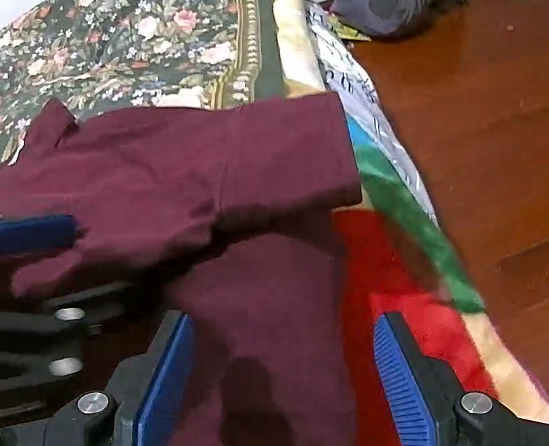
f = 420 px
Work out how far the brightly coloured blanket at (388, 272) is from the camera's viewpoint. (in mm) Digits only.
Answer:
209
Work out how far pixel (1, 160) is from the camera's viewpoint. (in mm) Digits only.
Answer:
438
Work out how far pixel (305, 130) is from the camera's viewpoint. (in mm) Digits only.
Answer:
195
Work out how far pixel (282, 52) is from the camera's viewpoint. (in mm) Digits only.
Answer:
542
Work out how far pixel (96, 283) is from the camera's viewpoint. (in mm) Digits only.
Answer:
165
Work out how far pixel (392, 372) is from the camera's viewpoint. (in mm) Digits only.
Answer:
96
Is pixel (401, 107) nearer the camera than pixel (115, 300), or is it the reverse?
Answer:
pixel (115, 300)
